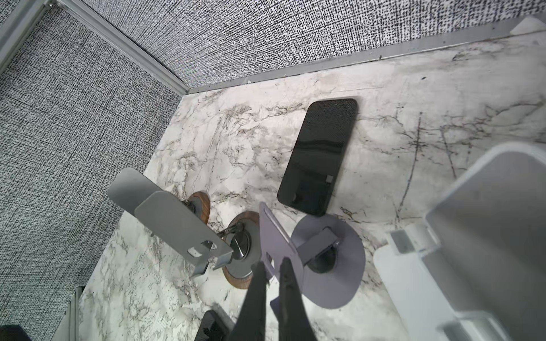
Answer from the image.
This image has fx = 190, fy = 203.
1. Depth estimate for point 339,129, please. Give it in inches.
approximately 9.4 inches
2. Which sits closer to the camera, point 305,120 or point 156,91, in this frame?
point 305,120
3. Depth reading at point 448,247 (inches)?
approximately 4.1 inches
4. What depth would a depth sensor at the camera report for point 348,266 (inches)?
approximately 7.2 inches
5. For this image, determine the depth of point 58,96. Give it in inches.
approximately 21.4 inches
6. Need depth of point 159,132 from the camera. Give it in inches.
approximately 29.2 inches
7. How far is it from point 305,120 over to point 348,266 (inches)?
approximately 7.1 inches
